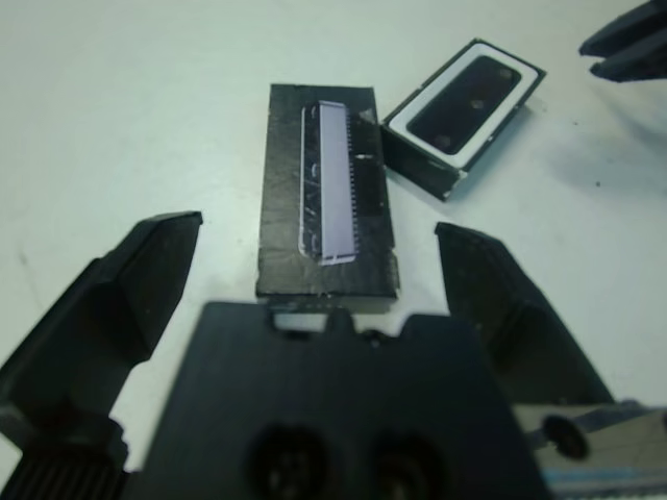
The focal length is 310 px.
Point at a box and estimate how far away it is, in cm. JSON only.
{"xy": [327, 257], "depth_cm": 11.6}
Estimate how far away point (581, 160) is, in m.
0.179
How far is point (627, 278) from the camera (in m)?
0.149
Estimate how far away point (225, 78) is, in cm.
19.1
